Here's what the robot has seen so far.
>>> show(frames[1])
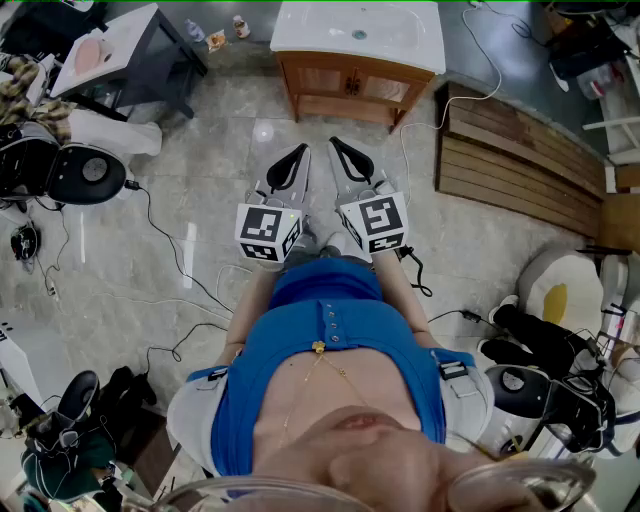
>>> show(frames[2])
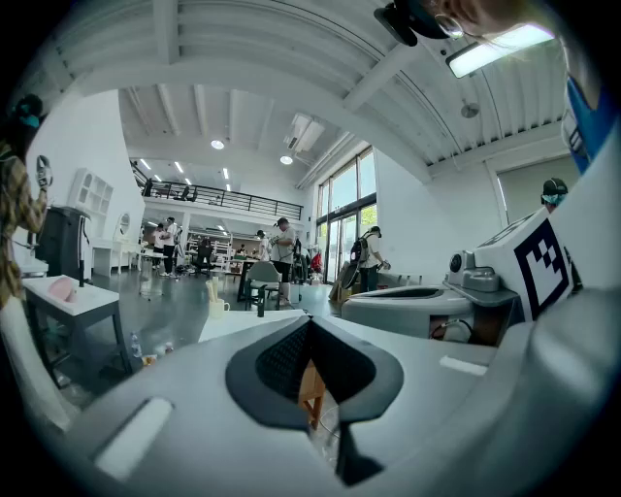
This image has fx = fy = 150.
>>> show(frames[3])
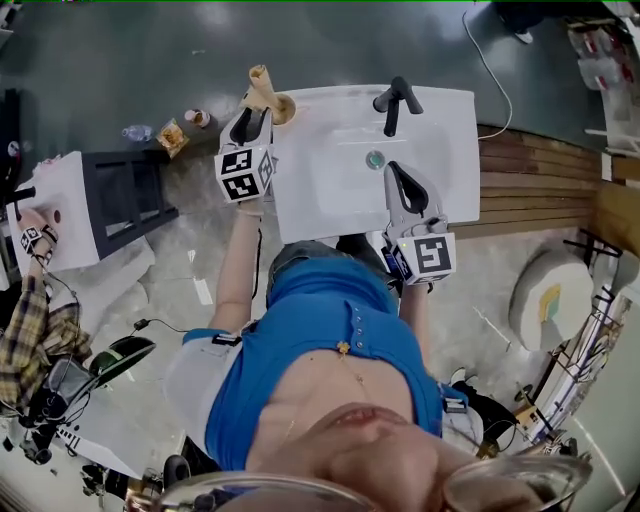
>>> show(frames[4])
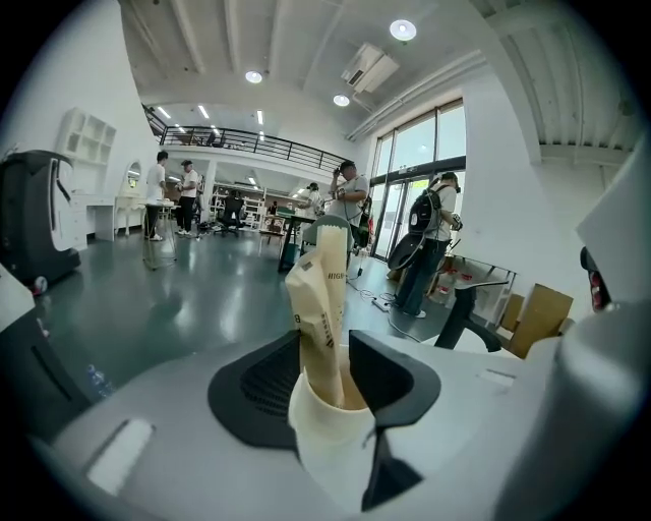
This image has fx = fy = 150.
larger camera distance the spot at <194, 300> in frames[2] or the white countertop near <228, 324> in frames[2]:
The spot at <194, 300> in frames[2]
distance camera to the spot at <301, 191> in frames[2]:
24.7ft
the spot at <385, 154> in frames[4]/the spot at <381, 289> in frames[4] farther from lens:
The spot at <385, 154> in frames[4]
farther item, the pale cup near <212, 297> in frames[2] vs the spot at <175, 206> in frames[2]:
The spot at <175, 206> in frames[2]
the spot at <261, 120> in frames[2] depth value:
15.3ft
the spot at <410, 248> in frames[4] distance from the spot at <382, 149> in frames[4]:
17.1ft
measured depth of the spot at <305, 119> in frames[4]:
16.0ft
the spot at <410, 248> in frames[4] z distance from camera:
4.5ft
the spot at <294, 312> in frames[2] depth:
3.1ft
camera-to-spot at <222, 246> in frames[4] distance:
8.4ft
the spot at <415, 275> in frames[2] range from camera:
6.3ft
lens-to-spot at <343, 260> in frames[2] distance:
15.3ft
